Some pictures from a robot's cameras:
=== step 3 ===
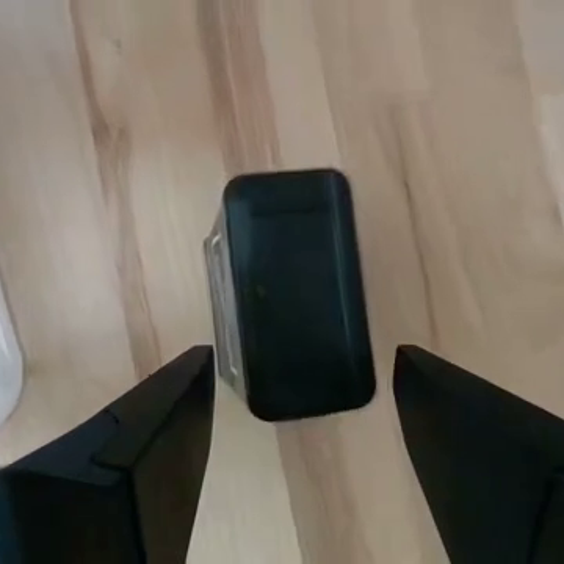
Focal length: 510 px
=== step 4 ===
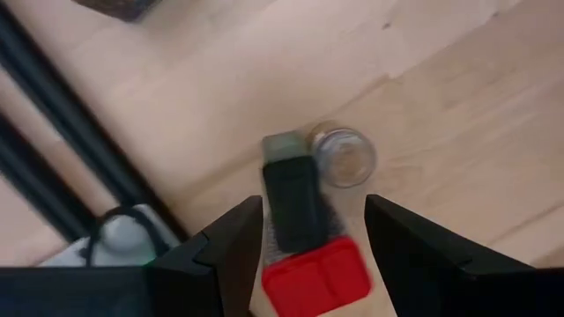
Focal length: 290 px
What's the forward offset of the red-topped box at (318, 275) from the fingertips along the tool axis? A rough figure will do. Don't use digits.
Forty-three millimetres.
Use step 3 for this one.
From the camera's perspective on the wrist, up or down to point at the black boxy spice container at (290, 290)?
Up.
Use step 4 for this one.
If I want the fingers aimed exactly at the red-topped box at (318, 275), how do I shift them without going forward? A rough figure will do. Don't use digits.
Eleven millimetres to the right, then sixty-nine millimetres down.
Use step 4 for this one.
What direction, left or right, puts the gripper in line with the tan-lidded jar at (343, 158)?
Right.
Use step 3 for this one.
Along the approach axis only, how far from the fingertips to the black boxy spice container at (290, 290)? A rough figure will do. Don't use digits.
Eleven millimetres.
